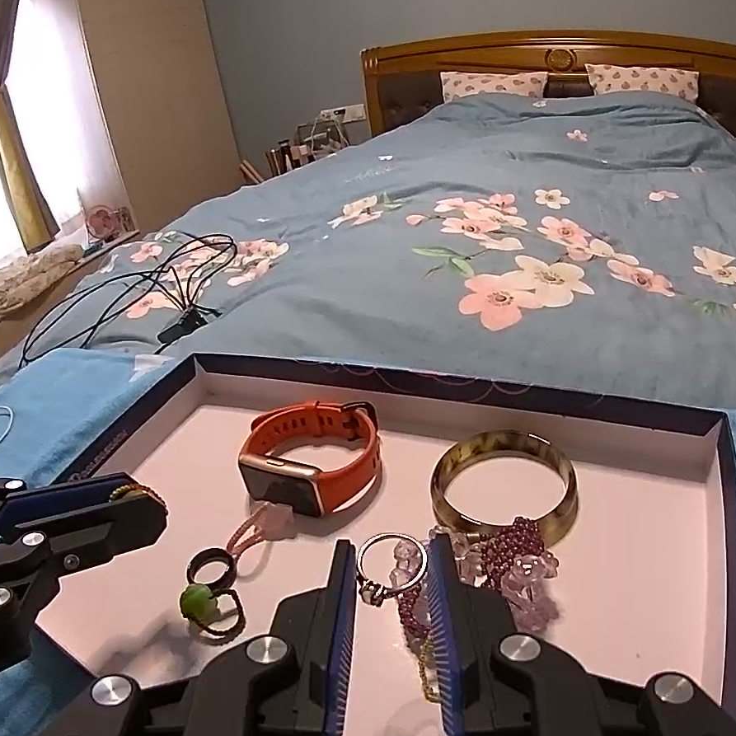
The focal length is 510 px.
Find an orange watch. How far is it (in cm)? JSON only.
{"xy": [314, 490], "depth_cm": 20.6}
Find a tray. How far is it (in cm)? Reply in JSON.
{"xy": [649, 590], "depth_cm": 16.2}
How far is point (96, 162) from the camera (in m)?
1.936
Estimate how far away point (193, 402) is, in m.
0.302
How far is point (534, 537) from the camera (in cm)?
16.3
